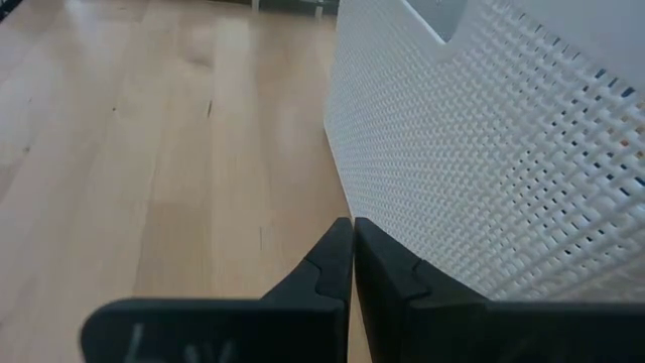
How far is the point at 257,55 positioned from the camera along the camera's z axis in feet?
1.404

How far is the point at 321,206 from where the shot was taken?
278 millimetres

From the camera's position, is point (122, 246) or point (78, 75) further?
point (78, 75)

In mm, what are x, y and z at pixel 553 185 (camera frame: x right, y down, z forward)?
(76, 1, 106)

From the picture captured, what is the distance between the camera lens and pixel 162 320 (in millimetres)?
33

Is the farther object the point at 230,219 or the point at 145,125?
the point at 145,125

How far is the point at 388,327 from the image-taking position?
0.068 m

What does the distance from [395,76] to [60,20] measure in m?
0.439

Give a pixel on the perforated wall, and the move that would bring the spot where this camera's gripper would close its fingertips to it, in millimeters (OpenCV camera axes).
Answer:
[484,151], offset (55, -31, 22)

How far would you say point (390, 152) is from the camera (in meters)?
0.206

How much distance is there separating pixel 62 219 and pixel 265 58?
0.296 meters

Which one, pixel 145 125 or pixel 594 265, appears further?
pixel 145 125

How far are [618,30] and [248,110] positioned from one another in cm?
30.8

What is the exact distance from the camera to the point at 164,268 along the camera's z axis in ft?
0.707

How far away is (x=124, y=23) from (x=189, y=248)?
1.171ft

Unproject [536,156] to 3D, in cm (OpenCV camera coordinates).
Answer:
(7.4, -0.9, 11.0)

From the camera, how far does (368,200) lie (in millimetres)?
242

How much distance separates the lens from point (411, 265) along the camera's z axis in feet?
0.231
